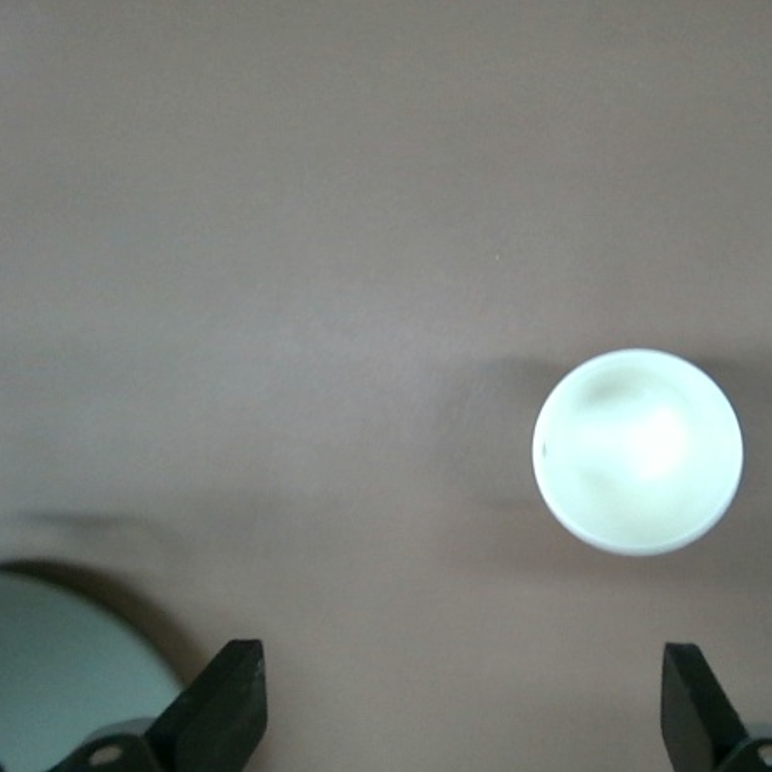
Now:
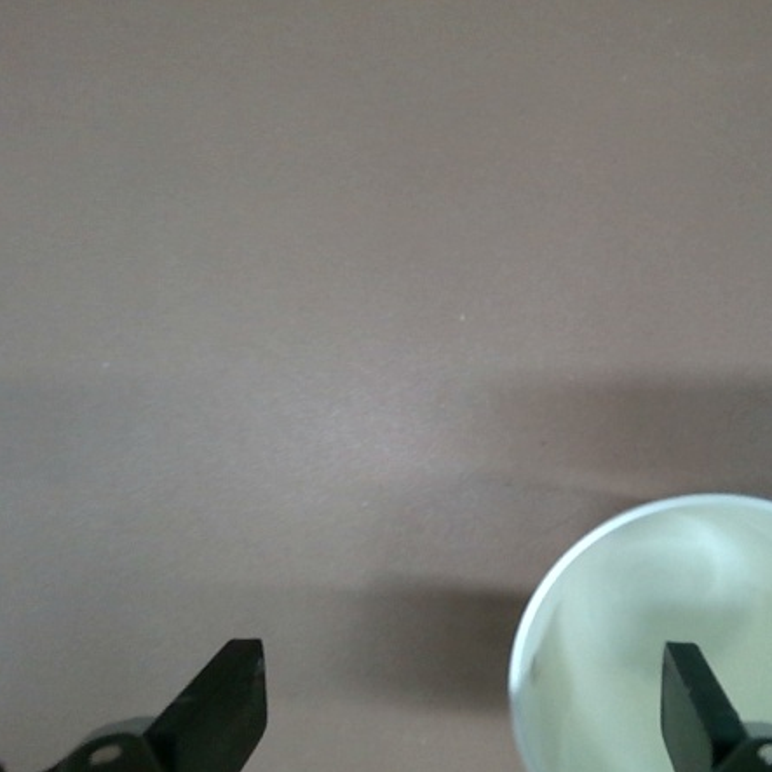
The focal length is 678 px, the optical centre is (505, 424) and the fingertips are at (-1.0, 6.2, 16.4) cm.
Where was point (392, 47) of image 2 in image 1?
[444, 73]
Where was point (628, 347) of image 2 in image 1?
[604, 277]
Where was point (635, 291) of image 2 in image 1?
[609, 241]
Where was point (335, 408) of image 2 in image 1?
[413, 316]
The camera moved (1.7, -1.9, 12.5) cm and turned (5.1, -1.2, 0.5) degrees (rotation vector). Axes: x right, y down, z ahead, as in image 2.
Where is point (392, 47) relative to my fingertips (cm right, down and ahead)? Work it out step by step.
In image 1: (444, 73)
Lens distortion: small
Without the rotation = (444, 73) rotated by (-5.1, 1.2, -0.5) degrees = (458, 147)
Disparity in y = 147 - 47 = 100 px
Pixels from centre = 147 - 424 = -277 px
Depth = (focal length * move down - pixels from centre * move ahead) / disparity = (678 * (-1.9) - (-277) * 12.5) / 100 = (-1288.2 - (-3462.5)) / 100 = 2174.3 / 100 = 21.7 cm
Right of the camera = (x - centre x) * depth / focal length = (392 - 505) * 21.7 / 678 = -3.6 cm
Down from the camera = (y - centre y) * depth / focal length = (47 - 424) * 21.7 / 678 = -12.1 cm
Offset = (right, down, depth) - fingertips = (-3.6, -12.1, 21.7) - (-1.0, 6.2, 16.4) = (-2.6, -18.3, 5.3) cm
Between the fingers? no
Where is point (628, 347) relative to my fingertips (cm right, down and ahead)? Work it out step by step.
In image 1: (604, 277)
Lens distortion: small, but the shift is too small to rely on once the turn is undone
Depth ~ 21.1 cm
Right of the camera = (x - centre x) * depth / focal length = (628 - 505) * 21.1 / 678 = 3.8 cm
Down from the camera = (y - centre y) * depth / focal length = (347 - 424) * 21.1 / 678 = -2.4 cm
Offset = (right, down, depth) - fingertips = (3.8, -2.4, 21.1) - (-1.0, 6.2, 16.4) = (4.8, -8.6, 4.7) cm
Between the fingers? no
